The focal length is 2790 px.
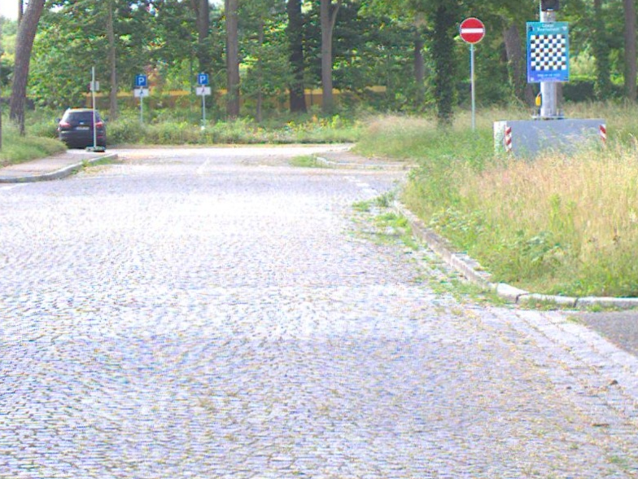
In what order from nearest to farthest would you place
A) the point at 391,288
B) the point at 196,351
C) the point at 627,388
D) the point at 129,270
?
the point at 627,388 < the point at 196,351 < the point at 391,288 < the point at 129,270

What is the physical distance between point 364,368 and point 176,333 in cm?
228

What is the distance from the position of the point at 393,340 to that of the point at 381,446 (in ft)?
16.2

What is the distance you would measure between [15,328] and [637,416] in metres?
5.67

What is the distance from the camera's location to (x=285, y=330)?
17.7 metres

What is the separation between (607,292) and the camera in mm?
21054

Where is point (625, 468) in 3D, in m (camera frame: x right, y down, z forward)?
(1.27, 0.95, 11.67)

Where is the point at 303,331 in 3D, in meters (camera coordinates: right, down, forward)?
(-0.10, 0.57, 17.64)

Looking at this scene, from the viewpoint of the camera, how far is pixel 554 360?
644 inches

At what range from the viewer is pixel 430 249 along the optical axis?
28.8 meters

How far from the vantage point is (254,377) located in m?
14.8

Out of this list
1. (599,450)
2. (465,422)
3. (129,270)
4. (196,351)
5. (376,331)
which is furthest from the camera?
(129,270)

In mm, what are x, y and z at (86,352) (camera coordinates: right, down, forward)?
(-1358, 654, 16294)

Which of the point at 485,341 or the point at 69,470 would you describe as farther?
the point at 485,341

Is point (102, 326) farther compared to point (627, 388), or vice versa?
point (102, 326)

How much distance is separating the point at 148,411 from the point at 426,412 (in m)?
1.34

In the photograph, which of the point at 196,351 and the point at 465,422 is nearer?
the point at 465,422

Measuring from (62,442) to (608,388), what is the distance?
3.96 meters

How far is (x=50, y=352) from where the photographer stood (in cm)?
1635

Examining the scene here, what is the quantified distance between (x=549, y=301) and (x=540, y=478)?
10.3 m

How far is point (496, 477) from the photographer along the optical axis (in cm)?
1118

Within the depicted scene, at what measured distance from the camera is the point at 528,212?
25.3 m

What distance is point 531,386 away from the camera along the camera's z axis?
14.7 m
